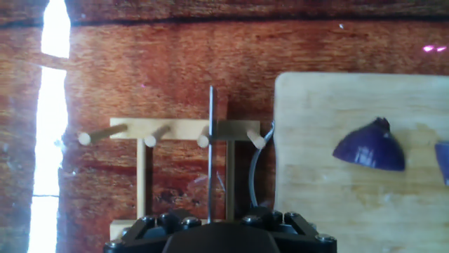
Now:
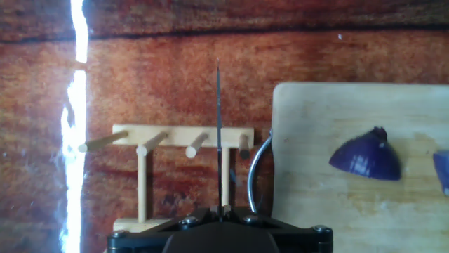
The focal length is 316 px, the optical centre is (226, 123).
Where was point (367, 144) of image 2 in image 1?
[372, 135]
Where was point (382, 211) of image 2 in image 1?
[385, 204]
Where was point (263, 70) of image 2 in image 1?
[264, 60]
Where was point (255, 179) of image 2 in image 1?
[257, 173]
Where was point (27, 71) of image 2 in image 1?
[12, 58]
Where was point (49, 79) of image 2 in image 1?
[35, 67]
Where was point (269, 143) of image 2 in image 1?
[271, 135]
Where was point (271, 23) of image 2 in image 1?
[272, 12]
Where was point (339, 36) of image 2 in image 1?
[341, 25]
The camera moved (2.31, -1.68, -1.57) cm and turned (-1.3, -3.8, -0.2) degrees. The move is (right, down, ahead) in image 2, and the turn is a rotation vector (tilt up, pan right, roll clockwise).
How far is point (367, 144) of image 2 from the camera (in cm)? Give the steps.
In image 1: (372, 135)
Lens distortion: small
With the camera's turn undone = (372, 135) rotated by (1.3, 3.8, 0.2) degrees = (398, 129)
Parallax in x = 398 - 367 = 31 px
Pixels from centre = 398 - 226 = 172 px
Depth = (focal length · move right - pixels from centre · move ahead) / parallax = (316 · 2.31 - 172 · (-1.57)) / 31 = (729.96 - (-270.04)) / 31 = 1000 / 31 = 32.3 cm
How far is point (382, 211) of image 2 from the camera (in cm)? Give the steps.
In image 1: (385, 204)
Lens distortion: small
With the camera's turn undone = (385, 204) rotated by (1.3, 3.8, 0.2) degrees = (411, 200)
Parallax in x = 411 - 382 = 29 px
Pixels from centre = 411 - 226 = 185 px
Depth = (focal length · move right - pixels from centre · move ahead) / parallax = (316 · 2.31 - 185 · (-1.57)) / 29 = (729.96 - (-290.45)) / 29 = 1020.41 / 29 = 35.2 cm
